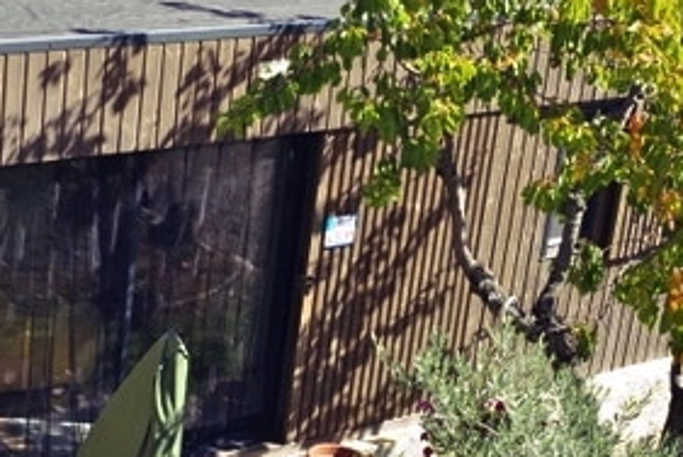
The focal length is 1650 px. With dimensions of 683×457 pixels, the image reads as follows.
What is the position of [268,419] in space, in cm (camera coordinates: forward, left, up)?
(1179, 52, -135)

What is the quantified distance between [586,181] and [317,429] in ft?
11.7

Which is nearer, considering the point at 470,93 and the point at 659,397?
the point at 470,93

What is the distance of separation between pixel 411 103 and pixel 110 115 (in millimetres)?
1790

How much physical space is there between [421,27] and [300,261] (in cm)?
256

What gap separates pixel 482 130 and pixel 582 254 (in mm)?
2244

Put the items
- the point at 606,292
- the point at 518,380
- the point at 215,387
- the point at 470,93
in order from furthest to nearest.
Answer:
the point at 606,292 → the point at 215,387 → the point at 470,93 → the point at 518,380

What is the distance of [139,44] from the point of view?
9.75m

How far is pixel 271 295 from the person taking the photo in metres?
11.5

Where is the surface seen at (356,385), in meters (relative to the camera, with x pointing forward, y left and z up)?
(12.02, -0.10, -1.13)

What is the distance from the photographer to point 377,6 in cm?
917

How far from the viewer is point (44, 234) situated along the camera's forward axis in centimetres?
1007

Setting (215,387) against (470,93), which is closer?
(470,93)

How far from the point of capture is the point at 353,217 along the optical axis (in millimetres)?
11443

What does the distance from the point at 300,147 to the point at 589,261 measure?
7.69 ft

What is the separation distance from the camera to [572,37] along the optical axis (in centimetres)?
900

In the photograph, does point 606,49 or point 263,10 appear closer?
point 606,49

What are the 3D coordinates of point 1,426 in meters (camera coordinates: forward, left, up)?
(10.32, 2.13, -1.24)

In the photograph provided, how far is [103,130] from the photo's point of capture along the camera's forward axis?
9.78m

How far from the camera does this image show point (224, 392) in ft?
37.7

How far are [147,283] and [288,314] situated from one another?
122cm

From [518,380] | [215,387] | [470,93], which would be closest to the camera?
[518,380]

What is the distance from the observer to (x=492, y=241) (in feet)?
41.2
